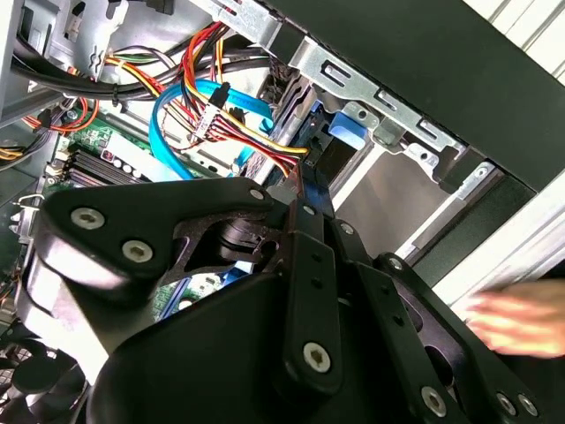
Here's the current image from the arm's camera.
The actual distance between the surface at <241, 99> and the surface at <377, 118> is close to 7.8 cm.
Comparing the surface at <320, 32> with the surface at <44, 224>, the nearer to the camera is the surface at <44, 224>.
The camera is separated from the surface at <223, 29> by 16.5 cm.
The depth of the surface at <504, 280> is 40.5 cm.
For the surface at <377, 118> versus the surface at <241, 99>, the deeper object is the surface at <241, 99>.
